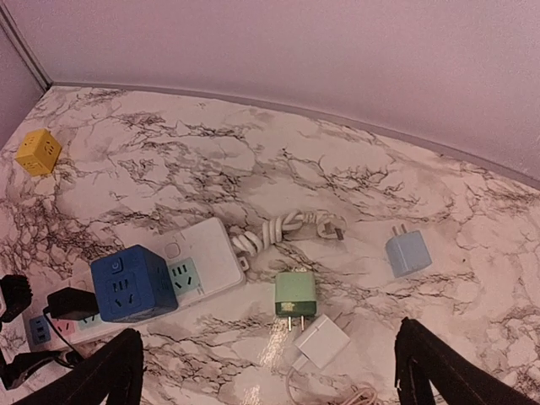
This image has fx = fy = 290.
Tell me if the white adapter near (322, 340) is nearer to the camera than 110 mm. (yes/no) no
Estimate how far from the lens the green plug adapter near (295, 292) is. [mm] about 279 mm
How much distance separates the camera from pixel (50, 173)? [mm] about 425 mm
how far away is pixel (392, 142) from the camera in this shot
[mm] about 394 mm
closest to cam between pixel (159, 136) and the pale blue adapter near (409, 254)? the pale blue adapter near (409, 254)
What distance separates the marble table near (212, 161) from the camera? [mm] about 400 mm
